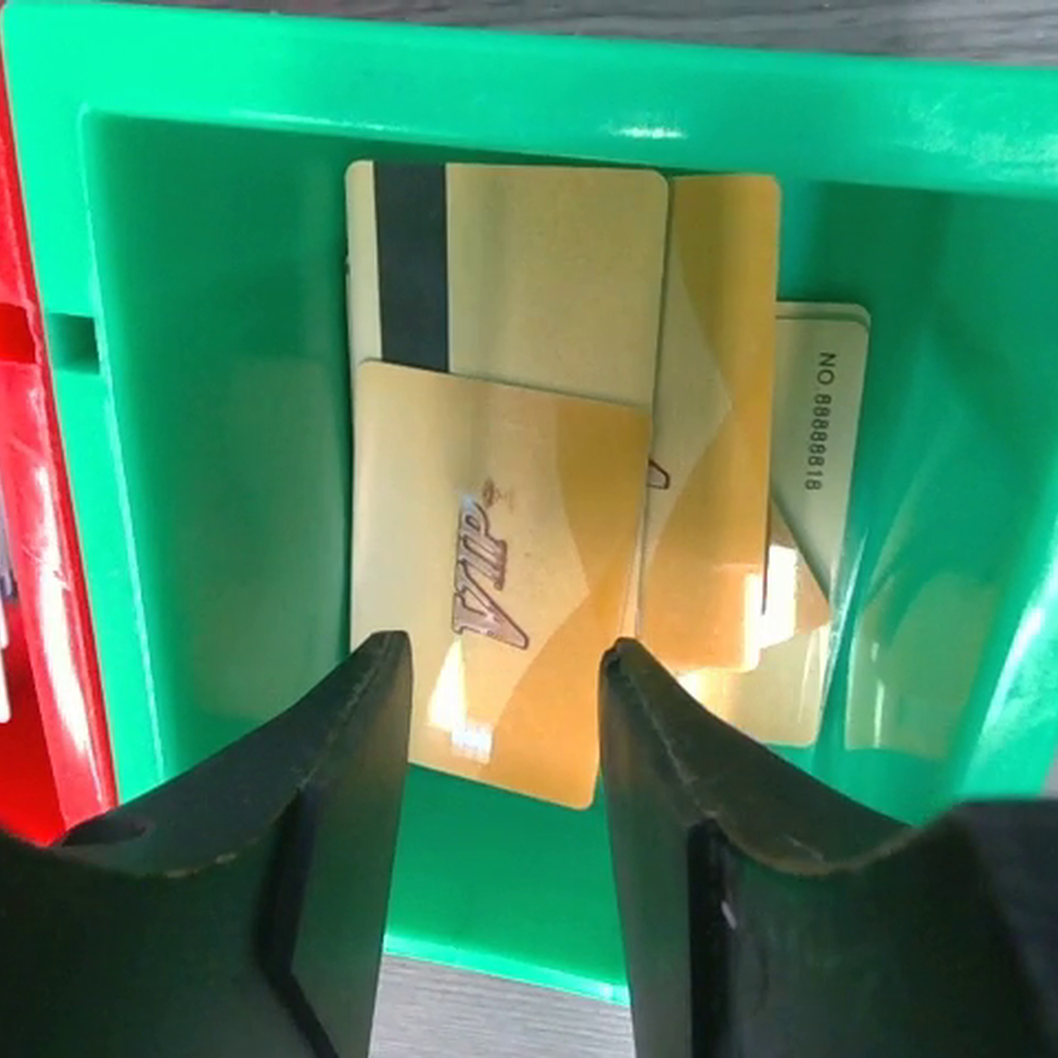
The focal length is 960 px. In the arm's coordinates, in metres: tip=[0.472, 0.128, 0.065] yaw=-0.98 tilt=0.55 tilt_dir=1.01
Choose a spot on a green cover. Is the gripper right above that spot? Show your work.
Green cover: pixel (1032, 153)
Going straight down, the gripper lands at: (539, 581)
Offset right in the picture ≈ 0.057 m
Offset up in the picture ≈ 0.073 m
Picture right, in the arm's axes = (cos(yaw), sin(yaw)) = (cos(-0.98), sin(-0.98)) = (0.557, -0.830)
Picture up, in the arm's axes = (-sin(yaw), cos(yaw)) = (0.830, 0.557)
Move = offset right × picture right + offset up × picture up = 0.057 × (0.557, -0.830) + 0.073 × (0.830, 0.557) = (0.092, -0.007) m
New position = tip + move = (0.472, 0.128) + (0.092, -0.007) = (0.564, 0.121) m
Length of the move = √(0.092² + (-0.007)²) = 0.092 m
Lined up (within 0.02 m)? 0.092 ≥ 0.02, so no
